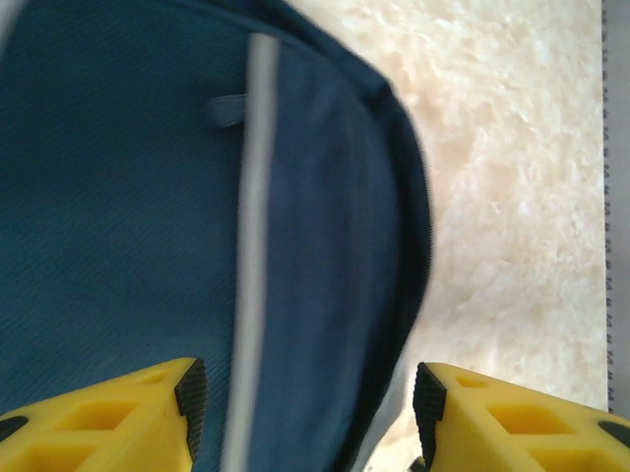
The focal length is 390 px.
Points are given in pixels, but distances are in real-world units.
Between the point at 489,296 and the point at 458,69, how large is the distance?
0.812ft

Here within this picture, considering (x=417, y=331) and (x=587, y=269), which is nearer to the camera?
(x=417, y=331)

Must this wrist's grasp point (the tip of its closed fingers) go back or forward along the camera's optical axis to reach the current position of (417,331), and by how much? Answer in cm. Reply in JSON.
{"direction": "forward", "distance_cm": 28.6}

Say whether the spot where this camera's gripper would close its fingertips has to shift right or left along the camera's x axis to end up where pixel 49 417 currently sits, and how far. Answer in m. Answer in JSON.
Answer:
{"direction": "left", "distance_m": 0.044}

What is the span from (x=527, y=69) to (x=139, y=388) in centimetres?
53.6

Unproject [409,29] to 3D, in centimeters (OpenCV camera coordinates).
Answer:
(9.7, -20.2, 37.0)

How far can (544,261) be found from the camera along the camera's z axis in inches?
18.85

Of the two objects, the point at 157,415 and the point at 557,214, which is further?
the point at 557,214

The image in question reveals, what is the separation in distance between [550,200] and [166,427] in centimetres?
53.5

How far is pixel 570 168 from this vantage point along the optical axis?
0.504 meters

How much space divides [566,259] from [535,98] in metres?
0.209

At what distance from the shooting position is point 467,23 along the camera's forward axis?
1.339ft

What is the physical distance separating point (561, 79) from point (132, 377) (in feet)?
1.956

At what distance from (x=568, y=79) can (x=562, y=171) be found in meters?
0.122

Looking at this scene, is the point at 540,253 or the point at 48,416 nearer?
the point at 48,416

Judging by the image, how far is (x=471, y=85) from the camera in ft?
1.351

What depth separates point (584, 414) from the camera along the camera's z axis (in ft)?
0.219

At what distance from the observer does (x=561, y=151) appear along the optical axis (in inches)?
19.43

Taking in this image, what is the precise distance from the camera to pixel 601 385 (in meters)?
0.547

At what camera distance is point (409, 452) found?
1.235 ft

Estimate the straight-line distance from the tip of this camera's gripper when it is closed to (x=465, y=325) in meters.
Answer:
0.364

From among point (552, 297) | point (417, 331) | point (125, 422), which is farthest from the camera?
point (552, 297)

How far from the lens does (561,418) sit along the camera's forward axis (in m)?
0.065

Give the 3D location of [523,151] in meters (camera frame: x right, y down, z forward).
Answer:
(0.254, -0.104, 0.455)

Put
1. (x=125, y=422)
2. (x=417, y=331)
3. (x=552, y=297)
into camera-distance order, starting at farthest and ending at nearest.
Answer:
(x=552, y=297) > (x=417, y=331) > (x=125, y=422)

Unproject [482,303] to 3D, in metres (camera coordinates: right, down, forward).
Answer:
(0.192, 0.071, 0.424)

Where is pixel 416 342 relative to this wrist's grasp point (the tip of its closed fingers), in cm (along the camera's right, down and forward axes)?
(10.5, 6.7, 28.5)
